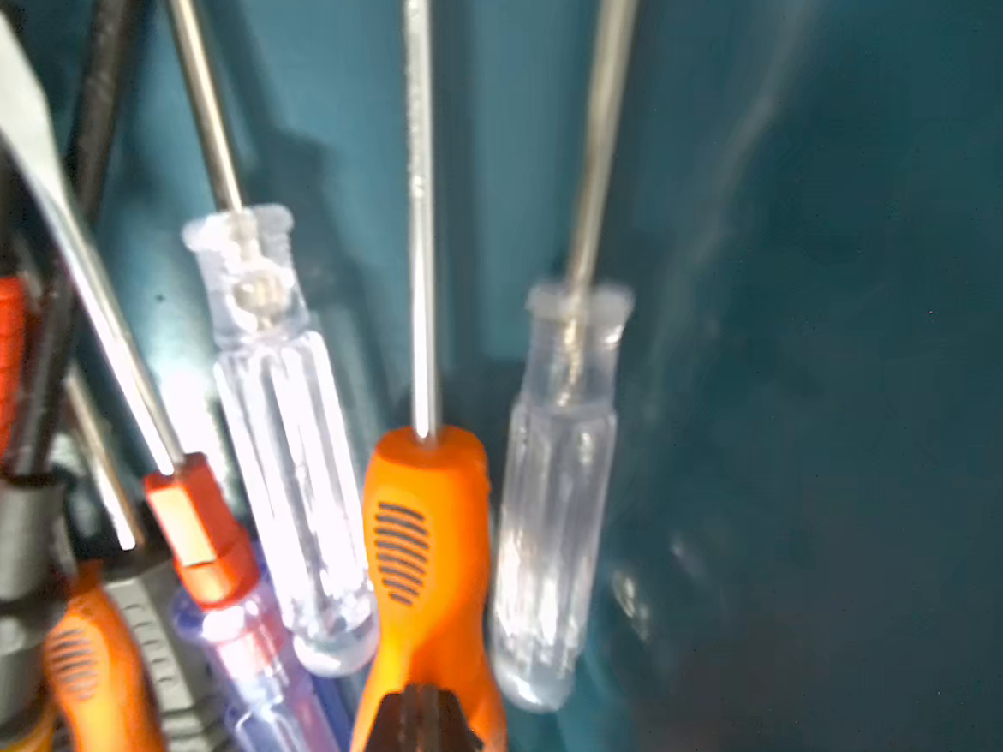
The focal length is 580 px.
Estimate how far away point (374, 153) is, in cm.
8.4
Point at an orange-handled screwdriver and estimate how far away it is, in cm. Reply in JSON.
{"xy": [426, 473], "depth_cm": 8.2}
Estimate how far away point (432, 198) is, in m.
0.083
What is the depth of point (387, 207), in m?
0.084
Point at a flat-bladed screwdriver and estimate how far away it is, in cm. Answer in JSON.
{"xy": [563, 419], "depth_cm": 8.4}
